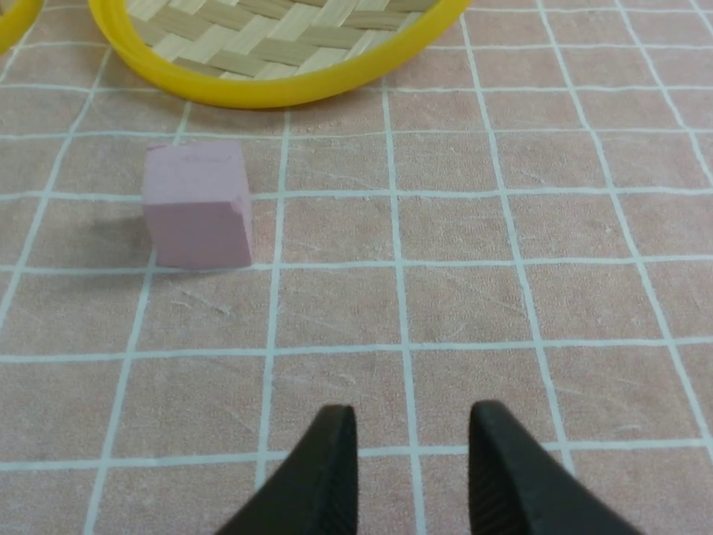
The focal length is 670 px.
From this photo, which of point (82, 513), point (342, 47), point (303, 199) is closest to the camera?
point (82, 513)

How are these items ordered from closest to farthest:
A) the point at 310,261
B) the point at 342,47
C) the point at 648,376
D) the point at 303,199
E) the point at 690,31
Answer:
the point at 648,376
the point at 310,261
the point at 303,199
the point at 342,47
the point at 690,31

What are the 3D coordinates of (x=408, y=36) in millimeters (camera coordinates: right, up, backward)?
(24, 107, -314)

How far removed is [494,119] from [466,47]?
65 mm

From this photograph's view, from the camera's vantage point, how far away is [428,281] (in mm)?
259

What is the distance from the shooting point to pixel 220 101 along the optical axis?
0.327m

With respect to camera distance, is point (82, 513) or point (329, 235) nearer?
point (82, 513)

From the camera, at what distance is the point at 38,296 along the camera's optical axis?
0.256m

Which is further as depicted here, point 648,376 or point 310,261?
point 310,261

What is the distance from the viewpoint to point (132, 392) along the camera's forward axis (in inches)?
8.98

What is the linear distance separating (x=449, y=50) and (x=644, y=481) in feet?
0.819

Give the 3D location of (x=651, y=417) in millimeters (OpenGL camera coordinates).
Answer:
(98, -50, -220)

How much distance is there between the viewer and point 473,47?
37.1 centimetres

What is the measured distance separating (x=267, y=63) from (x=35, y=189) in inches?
4.87

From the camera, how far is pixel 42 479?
20.8 cm

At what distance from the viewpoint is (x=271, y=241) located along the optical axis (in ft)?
0.901

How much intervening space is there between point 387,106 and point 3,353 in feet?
0.655

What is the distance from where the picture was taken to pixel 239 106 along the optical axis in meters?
0.327

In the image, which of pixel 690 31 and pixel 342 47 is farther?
pixel 690 31

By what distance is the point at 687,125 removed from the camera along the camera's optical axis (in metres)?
0.324

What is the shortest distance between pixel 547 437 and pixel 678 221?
0.404 ft

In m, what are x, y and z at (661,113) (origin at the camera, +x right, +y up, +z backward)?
(0.151, 0.076, -0.330)

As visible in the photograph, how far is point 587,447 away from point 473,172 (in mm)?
135
